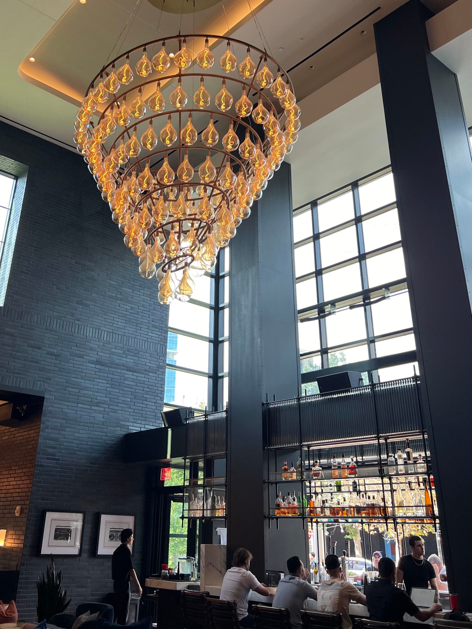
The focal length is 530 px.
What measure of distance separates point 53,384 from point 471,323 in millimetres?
6405

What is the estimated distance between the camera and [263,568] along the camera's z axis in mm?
6312

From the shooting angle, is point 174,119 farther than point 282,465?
Yes

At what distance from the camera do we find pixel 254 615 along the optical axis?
14.3 feet

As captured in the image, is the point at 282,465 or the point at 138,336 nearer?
the point at 282,465

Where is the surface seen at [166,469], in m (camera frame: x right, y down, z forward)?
(-1.23, 2.71, 9.24)

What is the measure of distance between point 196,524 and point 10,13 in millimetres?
8251

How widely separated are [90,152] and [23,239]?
4697mm

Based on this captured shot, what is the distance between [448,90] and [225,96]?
396cm

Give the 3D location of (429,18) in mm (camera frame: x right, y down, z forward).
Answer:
(2539, -3890, 6938)

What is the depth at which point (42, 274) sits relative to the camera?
9.00m

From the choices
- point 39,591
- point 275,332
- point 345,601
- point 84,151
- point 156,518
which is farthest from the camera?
point 156,518

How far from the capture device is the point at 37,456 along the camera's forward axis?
322 inches

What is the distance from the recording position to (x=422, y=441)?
5.37 metres

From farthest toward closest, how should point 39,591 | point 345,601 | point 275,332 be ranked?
point 275,332 → point 39,591 → point 345,601

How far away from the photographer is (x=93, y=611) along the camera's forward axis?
4.99 meters

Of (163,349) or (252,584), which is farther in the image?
(163,349)

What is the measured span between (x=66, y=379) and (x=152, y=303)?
2.40m

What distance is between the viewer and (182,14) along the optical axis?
6.80 meters

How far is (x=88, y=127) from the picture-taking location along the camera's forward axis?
487cm

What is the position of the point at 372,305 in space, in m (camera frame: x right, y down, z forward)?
(2.33, -0.15, 9.01)

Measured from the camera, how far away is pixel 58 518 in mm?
8055

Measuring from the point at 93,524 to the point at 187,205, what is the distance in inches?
234
